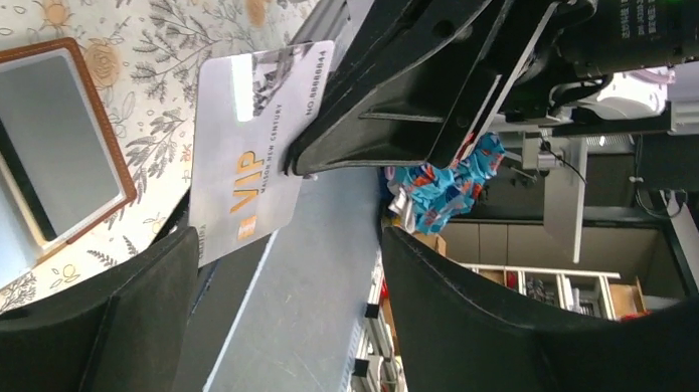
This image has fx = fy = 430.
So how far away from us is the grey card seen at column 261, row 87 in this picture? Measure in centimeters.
12.9 cm.

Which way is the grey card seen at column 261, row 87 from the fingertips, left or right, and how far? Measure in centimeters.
Left by 0.9 cm.

